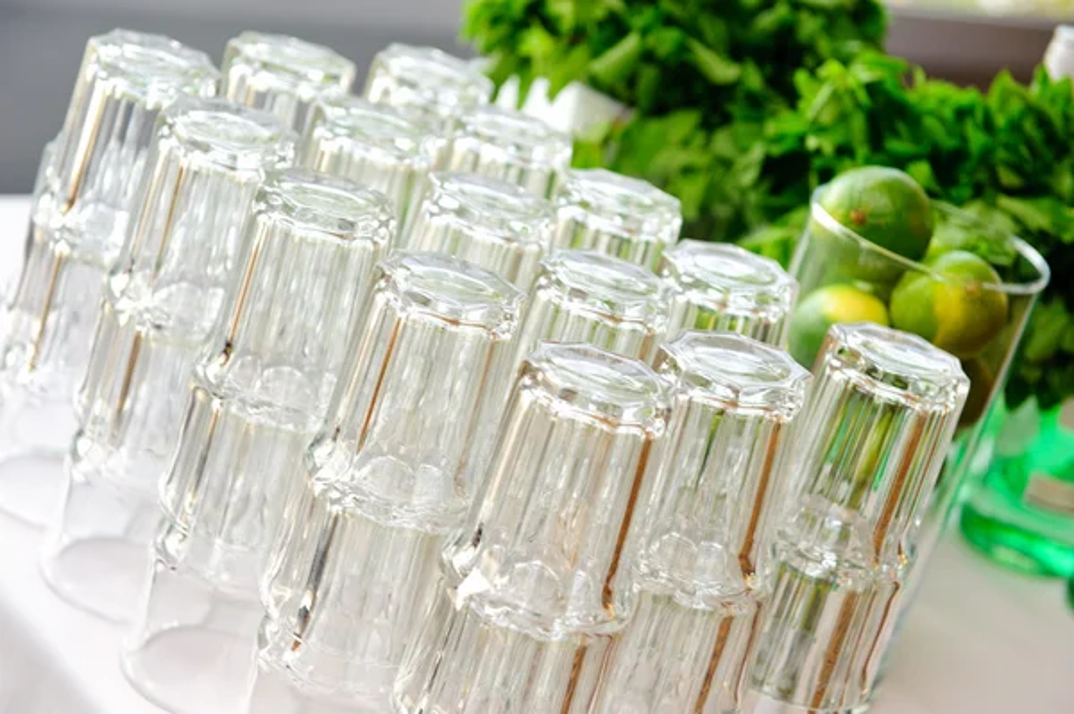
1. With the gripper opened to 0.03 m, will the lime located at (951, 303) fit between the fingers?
no
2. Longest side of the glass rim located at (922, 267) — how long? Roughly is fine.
0.12 m
